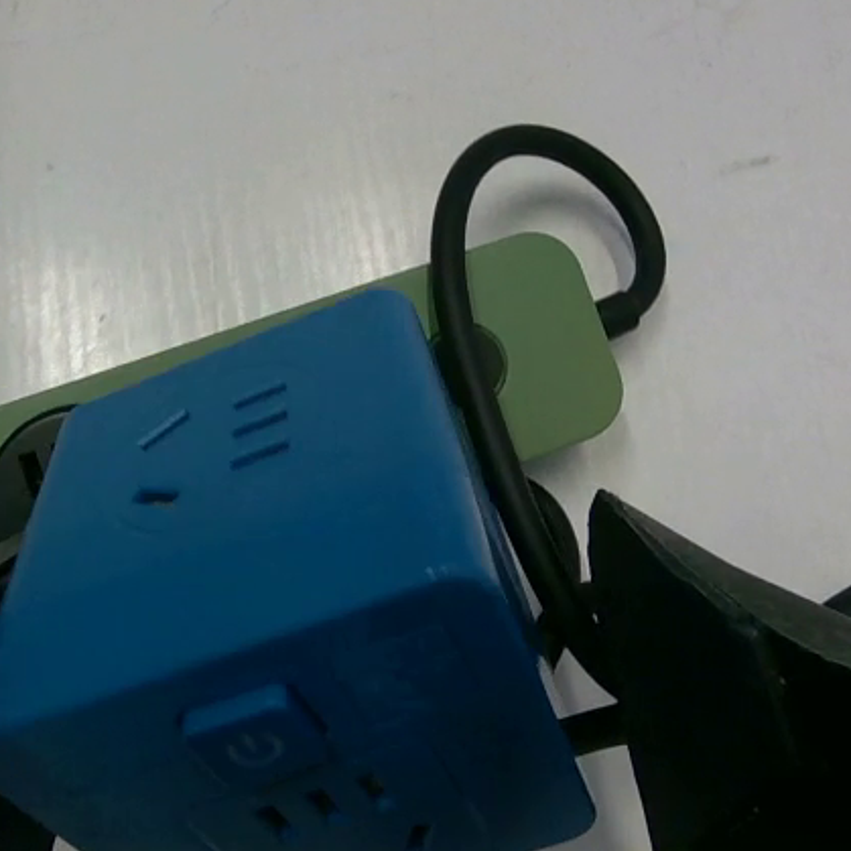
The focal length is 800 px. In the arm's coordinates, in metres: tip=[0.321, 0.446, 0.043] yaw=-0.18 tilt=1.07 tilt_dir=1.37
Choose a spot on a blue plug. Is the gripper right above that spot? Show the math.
Blue plug: pixel (277, 634)
Spot straight below the gripper: (355, 515)
Error right in the image ≈ -0.006 m
Error up in the image ≈ -0.016 m
Image right, in the arm's axes = (cos(yaw), sin(yaw)) = (cos(-0.18), sin(-0.18)) = (0.984, -0.179)
Image up, in the arm's axes = (-sin(yaw), cos(yaw)) = (0.179, 0.984)
Move = error right × image right + error up × image up = -0.006 × (0.984, -0.179) + (-0.016) × (0.179, 0.984) = (-0.009, -0.015) m
Target = tip + move = (0.321, 0.446) + (-0.009, -0.015) = (0.312, 0.431) m
Length of the move = √((-0.009)² + (-0.015)²) = 0.017 m
Lined up (within 0.02 m)? 0.017 < 0.02, so yes
